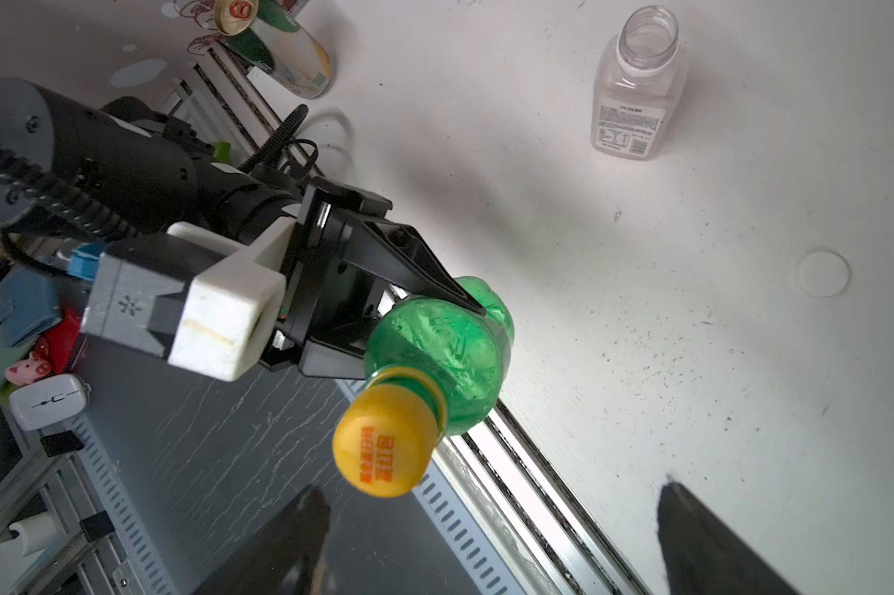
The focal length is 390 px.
### What translation of the gripper, in its own frame, lands the fingertips on the yellow cap? Tell me briefly.
1.2 in left, 0.1 in up and 0.7 in forward, gripper frame.

### Quick one: is the bottle at (437, 356) leftward of the tool tip?
Yes.

### please estimate depth for the bottle at (437, 356)
Tell me briefly.
Around 6.3 in.

